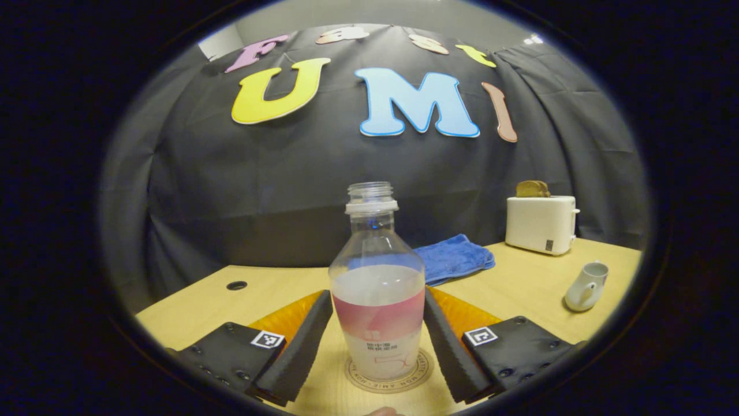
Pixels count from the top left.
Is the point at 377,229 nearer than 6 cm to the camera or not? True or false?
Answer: false
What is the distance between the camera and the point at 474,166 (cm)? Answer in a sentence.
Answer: The range from the camera to the point at 474,166 is 47.5 cm.
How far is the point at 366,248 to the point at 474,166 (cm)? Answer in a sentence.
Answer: The distance of the point at 366,248 from the point at 474,166 is about 51.6 cm.
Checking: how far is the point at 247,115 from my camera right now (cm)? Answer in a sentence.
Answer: Seen from the camera, the point at 247,115 lies at a depth of 41.2 cm.
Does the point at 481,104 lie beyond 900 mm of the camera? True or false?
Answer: false
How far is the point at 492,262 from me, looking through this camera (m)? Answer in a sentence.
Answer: The point at 492,262 sits 0.368 m from the camera.
